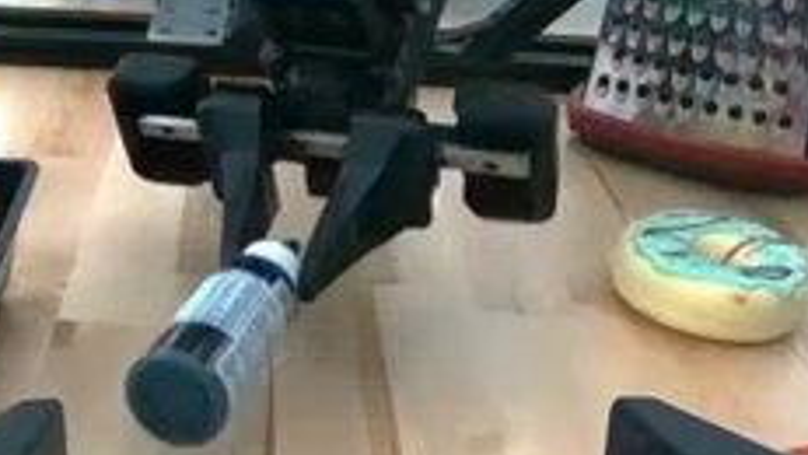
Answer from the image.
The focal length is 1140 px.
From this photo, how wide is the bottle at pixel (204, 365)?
1.3 inches
